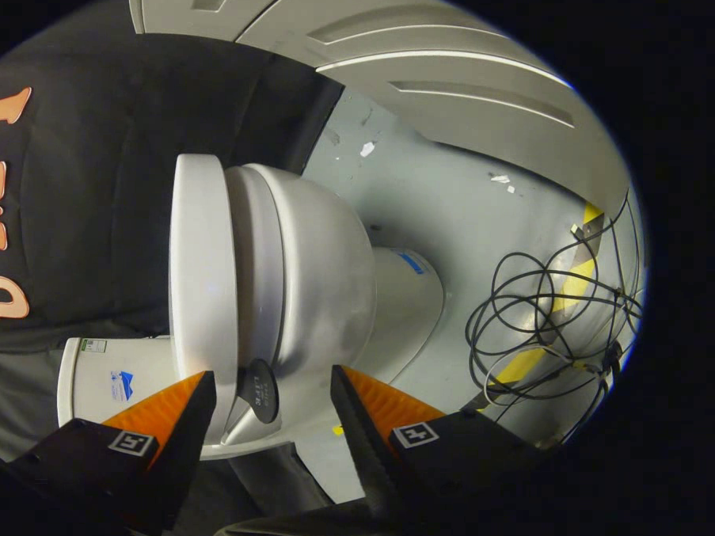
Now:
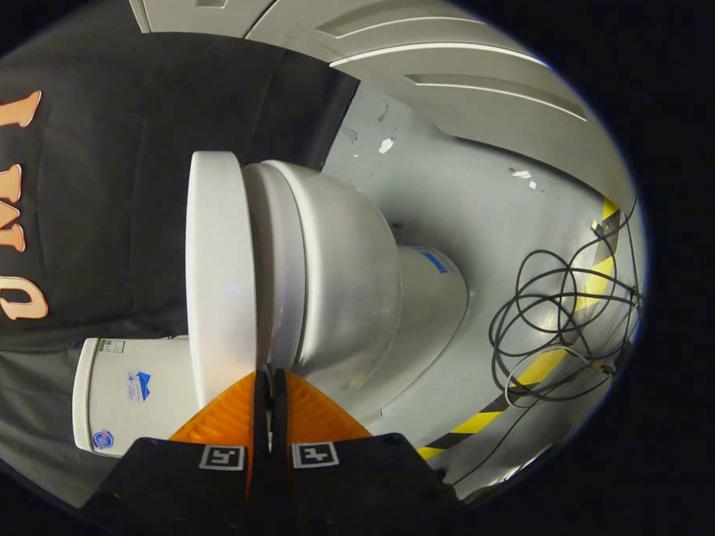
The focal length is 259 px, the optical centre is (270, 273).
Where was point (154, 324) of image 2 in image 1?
[134, 324]
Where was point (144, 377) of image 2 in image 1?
[127, 376]
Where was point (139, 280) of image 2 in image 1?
[120, 281]
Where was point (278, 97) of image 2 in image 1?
[263, 100]
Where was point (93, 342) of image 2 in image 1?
[76, 342]
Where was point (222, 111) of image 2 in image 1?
[207, 112]
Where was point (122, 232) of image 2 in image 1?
[104, 232]
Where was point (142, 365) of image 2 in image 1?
[124, 364]
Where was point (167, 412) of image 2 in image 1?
hidden
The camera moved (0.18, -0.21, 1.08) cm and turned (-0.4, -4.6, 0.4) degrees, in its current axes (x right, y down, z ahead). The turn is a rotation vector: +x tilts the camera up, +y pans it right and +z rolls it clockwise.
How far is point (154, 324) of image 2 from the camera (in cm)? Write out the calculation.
In image 1: (134, 324)
Lens distortion: too large to triangulate
Depth by eye: about 128.8 cm
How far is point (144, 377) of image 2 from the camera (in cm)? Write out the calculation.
In image 1: (127, 376)
Lens distortion: too large to triangulate
Depth by eye: about 50.2 cm
